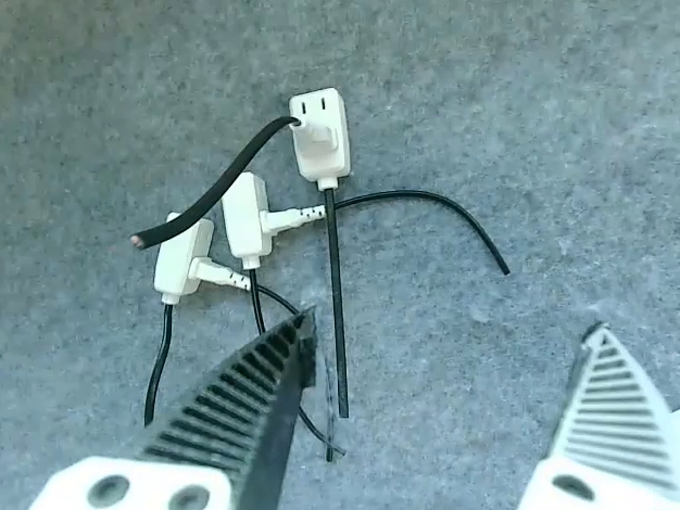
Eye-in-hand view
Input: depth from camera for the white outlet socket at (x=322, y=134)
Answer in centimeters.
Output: 27.2
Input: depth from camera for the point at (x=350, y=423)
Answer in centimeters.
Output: 30.1
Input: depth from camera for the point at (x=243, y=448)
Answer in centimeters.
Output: 8.5
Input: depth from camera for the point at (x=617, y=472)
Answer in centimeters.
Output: 7.6
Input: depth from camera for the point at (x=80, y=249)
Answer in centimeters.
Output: 34.4
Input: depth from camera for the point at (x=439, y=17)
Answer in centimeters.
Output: 28.7
